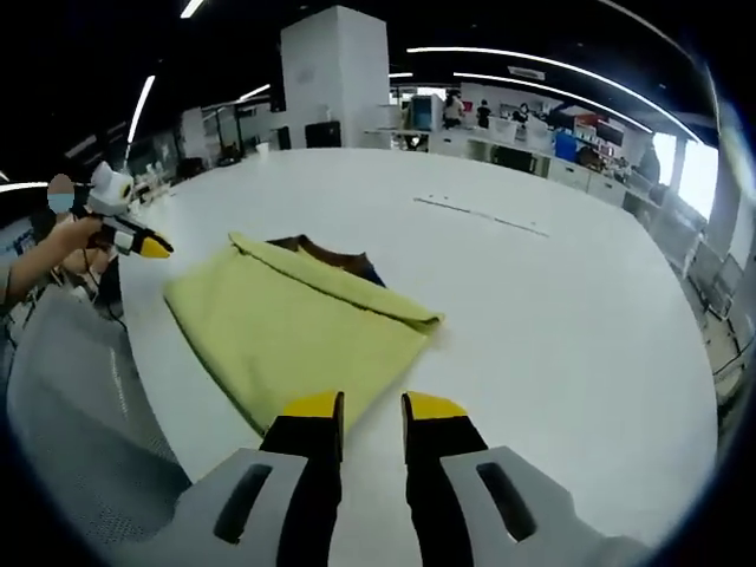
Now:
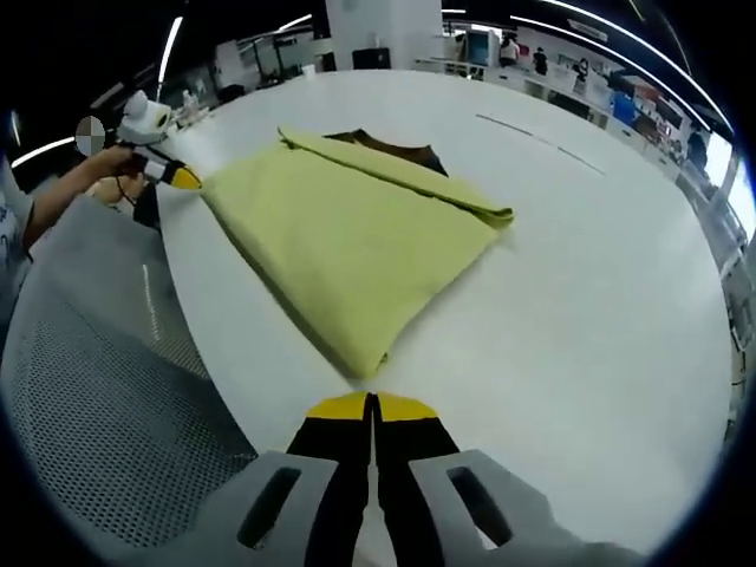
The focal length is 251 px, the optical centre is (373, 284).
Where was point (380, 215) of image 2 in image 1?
[321, 331]
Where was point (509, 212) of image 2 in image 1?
[436, 320]
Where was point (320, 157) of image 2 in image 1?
[267, 266]
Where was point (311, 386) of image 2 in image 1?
hidden
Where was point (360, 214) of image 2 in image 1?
[303, 331]
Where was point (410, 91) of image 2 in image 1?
[355, 176]
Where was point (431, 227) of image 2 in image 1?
[365, 341]
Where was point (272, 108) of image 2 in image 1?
[227, 194]
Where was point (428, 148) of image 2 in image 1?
[363, 255]
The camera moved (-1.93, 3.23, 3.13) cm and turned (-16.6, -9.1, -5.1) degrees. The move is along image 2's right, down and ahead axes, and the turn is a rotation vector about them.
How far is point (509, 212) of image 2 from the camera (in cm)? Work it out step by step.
Match in image 1: (436, 320)
Lens distortion: too large to triangulate
Depth ~ 17.4 cm
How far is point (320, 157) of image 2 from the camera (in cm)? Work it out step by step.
Match in image 1: (267, 266)
Lens distortion: too large to triangulate
Depth ~ 28.2 cm
